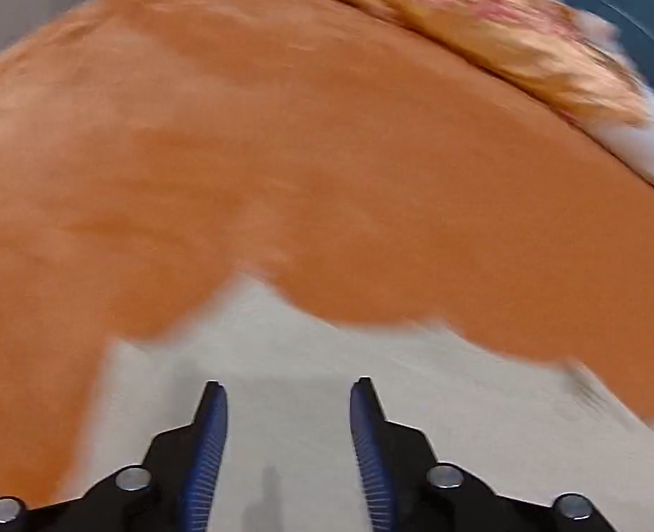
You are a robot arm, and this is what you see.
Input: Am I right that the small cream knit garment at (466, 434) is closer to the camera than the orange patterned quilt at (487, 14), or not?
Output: Yes
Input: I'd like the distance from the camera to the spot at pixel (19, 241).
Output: Depth: 23.6cm.
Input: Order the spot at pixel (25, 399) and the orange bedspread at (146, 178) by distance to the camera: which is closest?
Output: The spot at pixel (25, 399) is closest.
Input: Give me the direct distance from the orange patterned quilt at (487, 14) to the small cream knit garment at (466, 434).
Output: Around 82.5cm, point to point.
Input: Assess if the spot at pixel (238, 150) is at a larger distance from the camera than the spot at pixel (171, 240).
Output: Yes
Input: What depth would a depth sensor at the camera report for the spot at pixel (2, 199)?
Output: Depth: 25.0cm.
